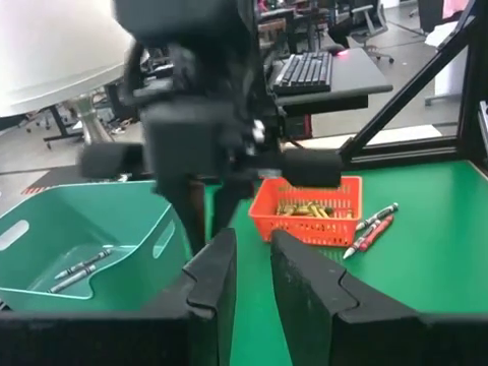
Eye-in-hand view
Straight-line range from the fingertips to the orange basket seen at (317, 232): 0.365 m.
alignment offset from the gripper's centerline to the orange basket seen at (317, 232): 0.116 m to the right, 0.159 m down.
